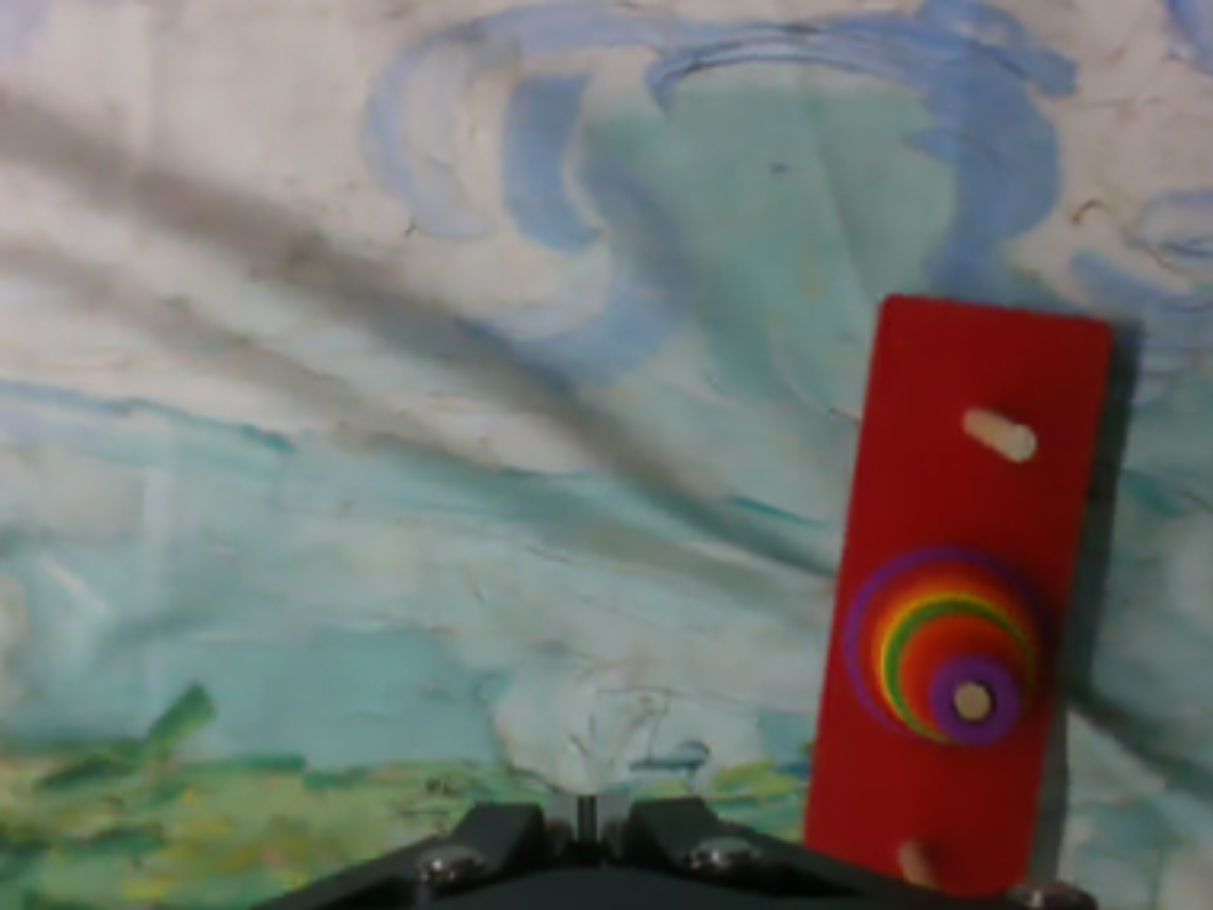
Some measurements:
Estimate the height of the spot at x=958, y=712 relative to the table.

About 6.8 cm

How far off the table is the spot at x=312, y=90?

About 0.0 cm

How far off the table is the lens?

About 38.8 cm

